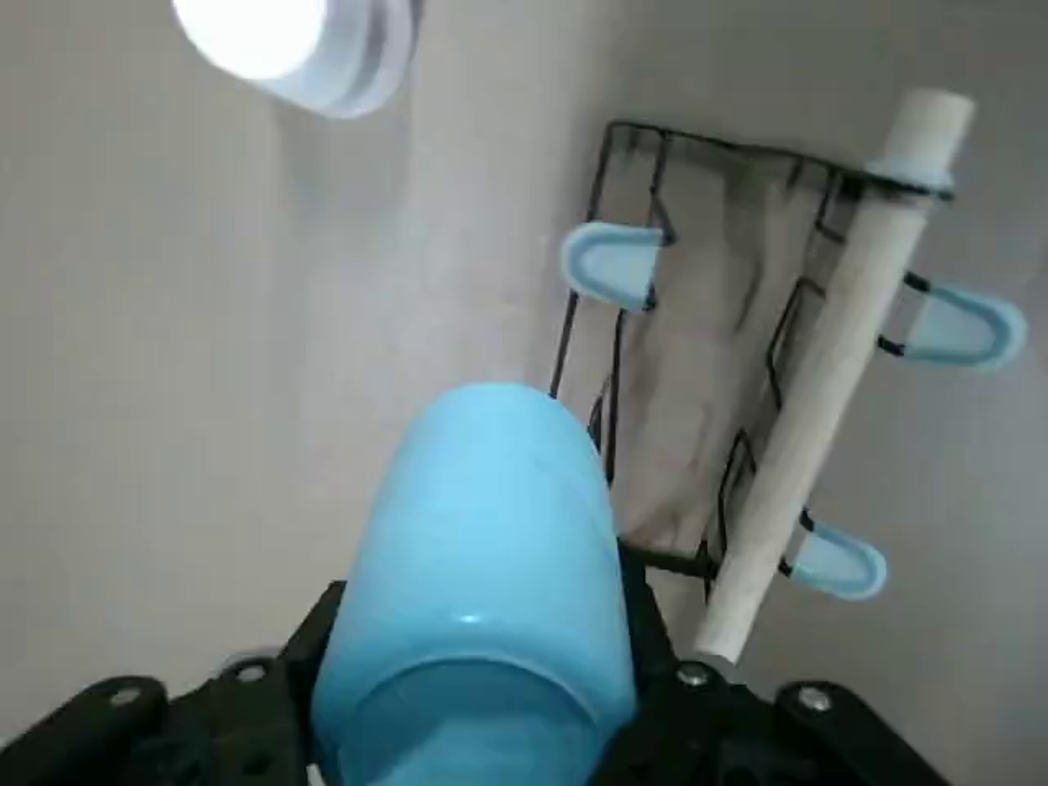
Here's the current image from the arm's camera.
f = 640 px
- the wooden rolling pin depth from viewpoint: 12.8 cm.
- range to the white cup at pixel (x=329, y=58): 23.7 cm.
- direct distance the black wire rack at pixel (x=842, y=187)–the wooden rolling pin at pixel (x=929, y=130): 18.2 cm.
